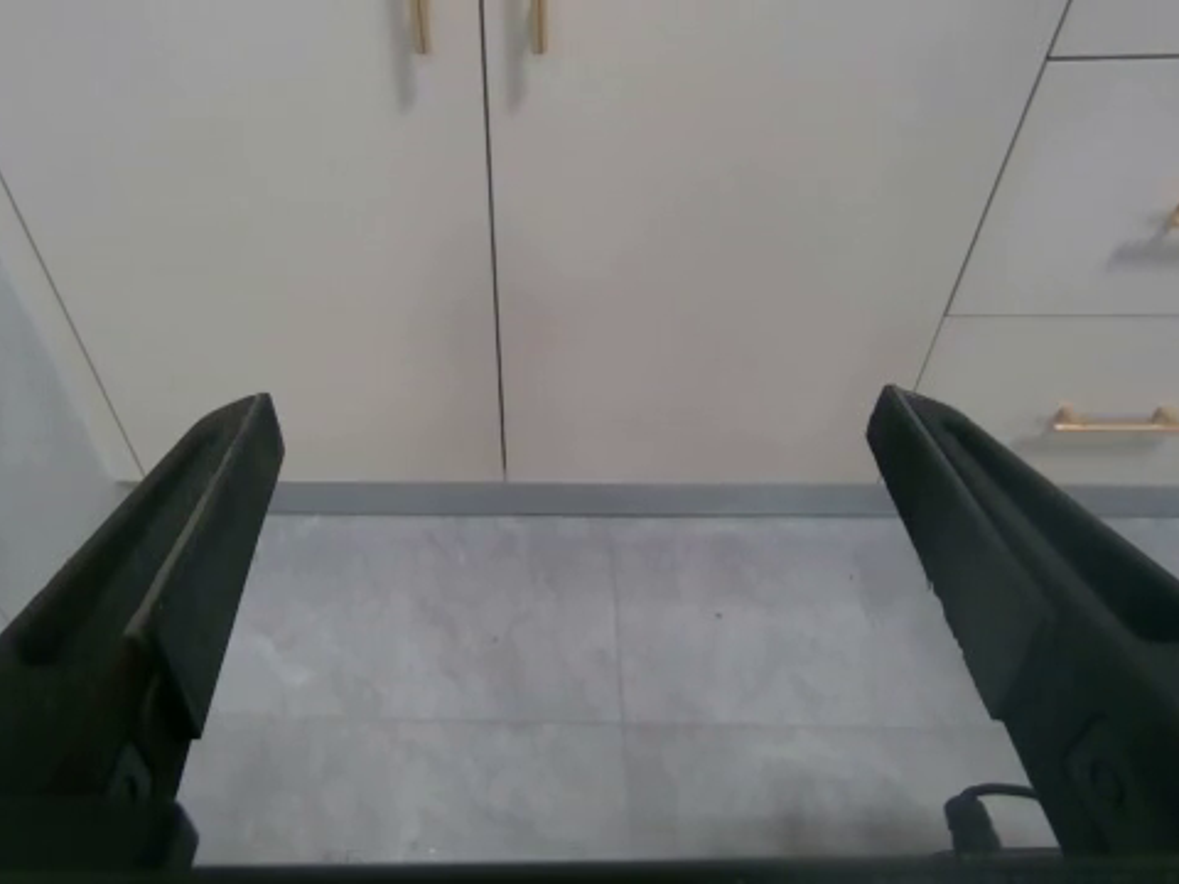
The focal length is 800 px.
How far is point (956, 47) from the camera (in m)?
0.574
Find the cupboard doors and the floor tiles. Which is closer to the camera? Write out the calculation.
Cupboard doors: at (723, 222), depth ≈ 67.6 cm
Floor tiles: at (573, 642), depth ≈ 89.9 cm
Depths: 67.6 < 89.9
Answer: cupboard doors
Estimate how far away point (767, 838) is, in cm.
74.2
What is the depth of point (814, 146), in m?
0.626
